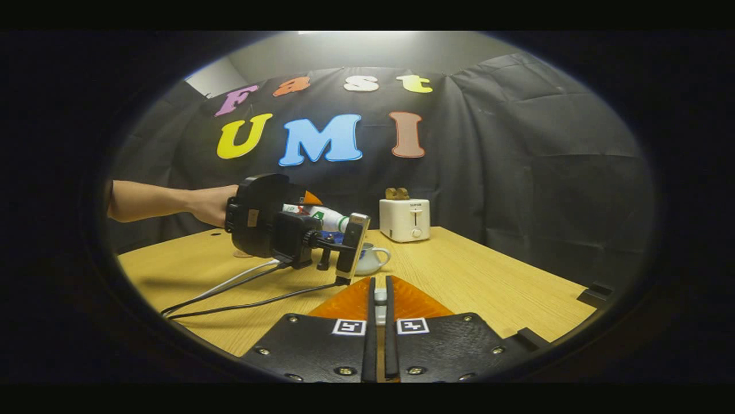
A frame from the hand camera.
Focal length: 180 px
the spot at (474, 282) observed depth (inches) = 10
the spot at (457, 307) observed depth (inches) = 8
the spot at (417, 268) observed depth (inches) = 14
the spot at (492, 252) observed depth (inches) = 15
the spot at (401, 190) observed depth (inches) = 24
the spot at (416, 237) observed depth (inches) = 22
